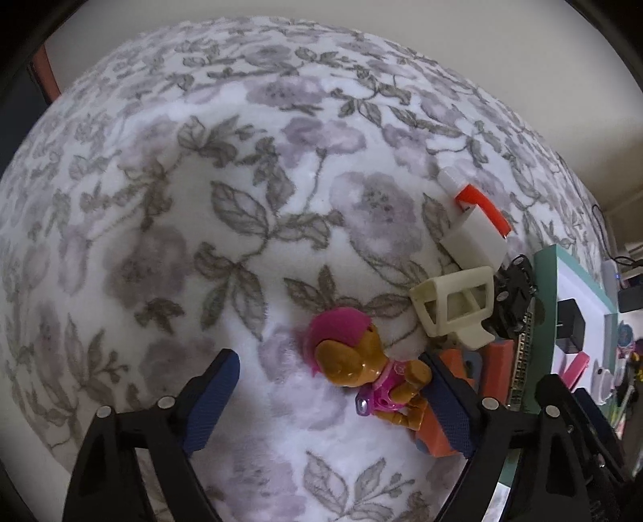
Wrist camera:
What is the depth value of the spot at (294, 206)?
Approx. 6.0 inches
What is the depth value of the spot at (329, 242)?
Approx. 5.9 inches
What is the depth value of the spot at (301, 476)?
Approx. 4.5 inches
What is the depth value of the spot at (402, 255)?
Approx. 6.2 inches
